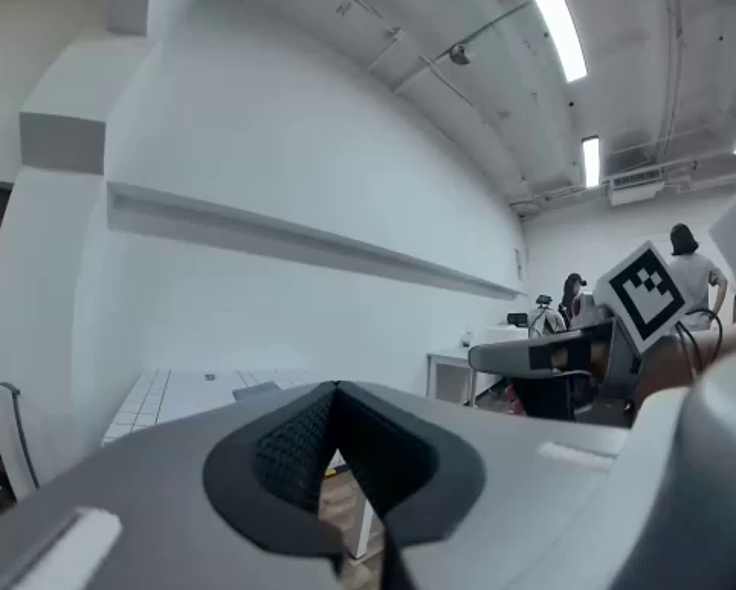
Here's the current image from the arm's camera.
Out of the point at 526,220 and the point at 330,173, which one is the farther away?
[a] the point at 330,173 [b] the point at 526,220
Answer: b
Checking: how far is the point at 542,350 from my camera right now?
[a] 0.17 m [b] 0.08 m
Answer: a
Judging from the image, how far is the point at 394,324 from the point at 542,350?
[a] 1.51 m [b] 0.80 m
Answer: a
How far away does the point at 394,324 sit from the point where this was shot?
[a] 1.67 m [b] 0.58 m [c] 0.34 m [d] 0.98 m
Answer: a
Estimate the true distance between the point at 526,220 and the point at 396,288.
[a] 2.05 m [b] 4.48 m
Answer: b
Using depth, how far is the point at 322,150 from the point at 466,217?
[a] 0.85 m [b] 1.78 m [c] 7.88 m [d] 3.74 m
Answer: b
Along the viewing direction, how far away is the point at 466,217?
[a] 9.80 m [b] 4.78 m [c] 20.12 m [d] 2.33 m
Answer: d
